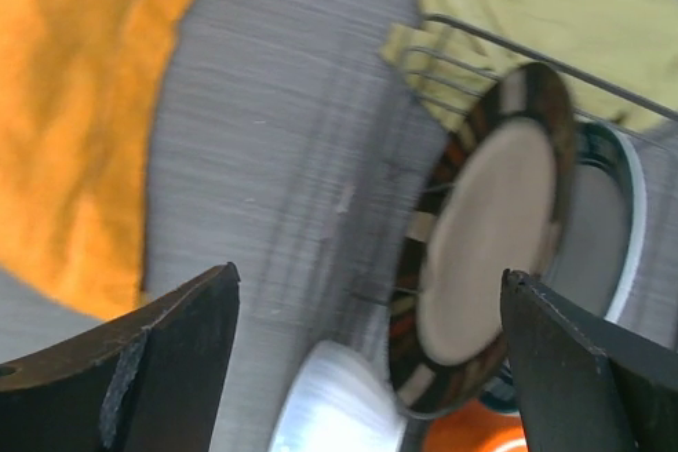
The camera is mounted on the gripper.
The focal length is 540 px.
Q1. how far is the whole plate at [489, 215] in front of gripper along the direction its pointing
A1. About 13.4 centimetres.

Q2. Give me the fingertip distance to the brown dark-rimmed plate at [432, 387].
A2. About 18.4 centimetres.

Q3. What side-to-side motion aligns the claw with the whole plate at [489, 215]?
A3. Right by 7.2 centimetres.

